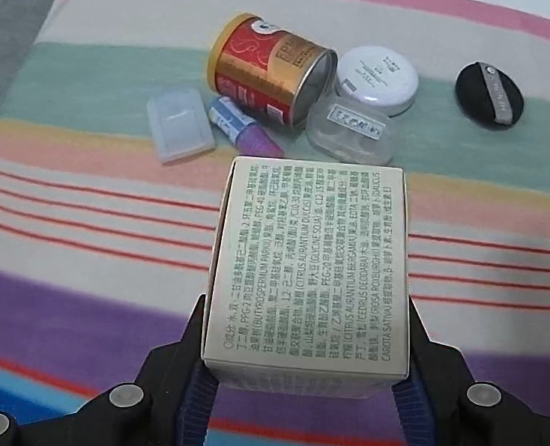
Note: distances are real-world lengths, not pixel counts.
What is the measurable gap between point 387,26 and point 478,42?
0.078 m

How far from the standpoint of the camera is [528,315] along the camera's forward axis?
233 millimetres

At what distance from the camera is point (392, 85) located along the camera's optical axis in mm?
286

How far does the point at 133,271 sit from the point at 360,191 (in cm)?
17.8

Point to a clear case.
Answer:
(351, 130)

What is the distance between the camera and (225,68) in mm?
259

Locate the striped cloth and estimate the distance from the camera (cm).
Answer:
(491, 1), 35.5 cm

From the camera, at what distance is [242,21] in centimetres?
26.0

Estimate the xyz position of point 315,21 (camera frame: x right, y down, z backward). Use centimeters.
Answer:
(3.1, -15.9, -33.7)

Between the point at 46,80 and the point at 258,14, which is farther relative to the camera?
the point at 258,14

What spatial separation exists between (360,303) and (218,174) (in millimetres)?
195

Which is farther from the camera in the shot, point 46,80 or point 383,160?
point 46,80

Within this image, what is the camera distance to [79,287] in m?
0.244

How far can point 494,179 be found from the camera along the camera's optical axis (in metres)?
0.273

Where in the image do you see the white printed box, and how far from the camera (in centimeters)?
(312,271), 9.7 centimeters

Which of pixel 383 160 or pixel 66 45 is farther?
pixel 66 45

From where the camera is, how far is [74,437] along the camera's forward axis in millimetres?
67

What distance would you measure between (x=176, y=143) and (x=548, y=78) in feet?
0.963

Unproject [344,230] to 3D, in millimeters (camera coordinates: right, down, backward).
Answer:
(15, 2, -101)

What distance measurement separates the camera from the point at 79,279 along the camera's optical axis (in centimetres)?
24.6
